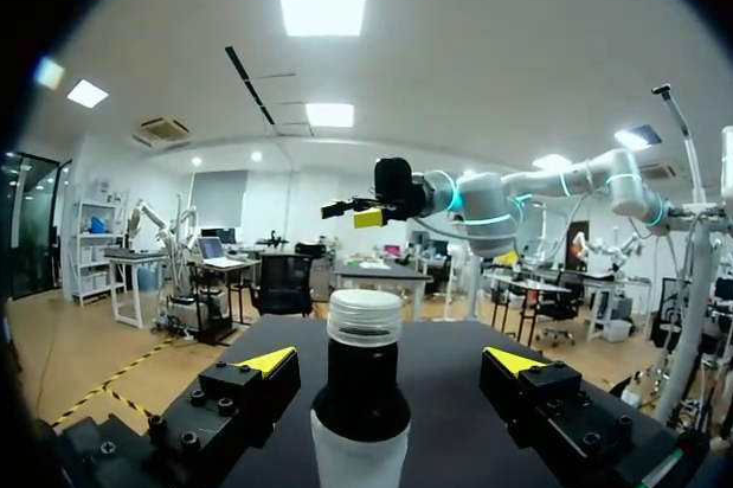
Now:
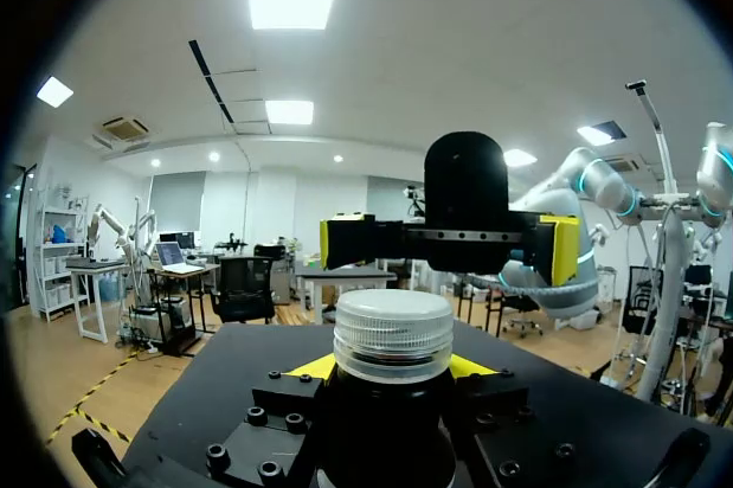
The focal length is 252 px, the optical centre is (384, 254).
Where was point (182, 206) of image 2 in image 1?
[224, 203]
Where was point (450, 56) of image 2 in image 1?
[484, 60]
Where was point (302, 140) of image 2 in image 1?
[344, 142]
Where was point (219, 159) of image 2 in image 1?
[261, 159]
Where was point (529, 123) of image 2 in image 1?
[567, 128]
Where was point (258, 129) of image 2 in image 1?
[300, 131]
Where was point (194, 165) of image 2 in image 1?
[236, 164]
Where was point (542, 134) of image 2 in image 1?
[580, 139]
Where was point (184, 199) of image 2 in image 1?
[225, 196]
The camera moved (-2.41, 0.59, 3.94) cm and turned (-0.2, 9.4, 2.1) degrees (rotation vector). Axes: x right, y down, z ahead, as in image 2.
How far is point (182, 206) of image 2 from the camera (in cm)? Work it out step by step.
Match in image 1: (224, 203)
Lens distortion: too large to triangulate
Estimated depth ~ 260.9 cm
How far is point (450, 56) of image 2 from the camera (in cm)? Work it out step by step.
Match in image 1: (484, 60)
Lens distortion: too large to triangulate
Estimated depth ~ 126.9 cm
